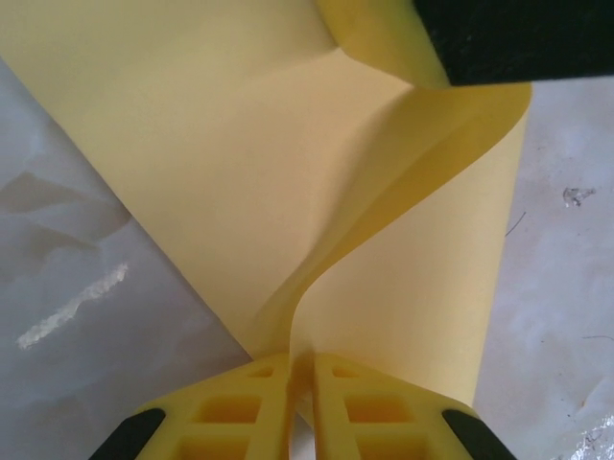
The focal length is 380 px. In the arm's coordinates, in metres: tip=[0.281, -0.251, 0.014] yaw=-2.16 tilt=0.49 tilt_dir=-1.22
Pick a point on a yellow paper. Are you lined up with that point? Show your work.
Yellow paper: pixel (259, 150)
Where the gripper would land: (304, 370)
Offset right in the image ≈ -0.012 m
Offset up in the image ≈ 0.054 m
Image right, in the arm's axes = (cos(yaw), sin(yaw)) = (cos(-2.16), sin(-2.16)) = (-0.556, -0.831)
Image up, in the arm's axes = (-sin(yaw), cos(yaw)) = (0.831, -0.556)
Move = offset right · image right + offset up · image up = -0.012 · (-0.556, -0.831) + 0.054 · (0.831, -0.556) = (0.052, -0.020) m
New position = tip + move = (0.281, -0.251) + (0.052, -0.020) = (0.333, -0.271) m
Distance to move = √(0.052² + (-0.020)²) = 0.056 m
Lined up (within 0.02 m)? 0.056 ≥ 0.02, so no
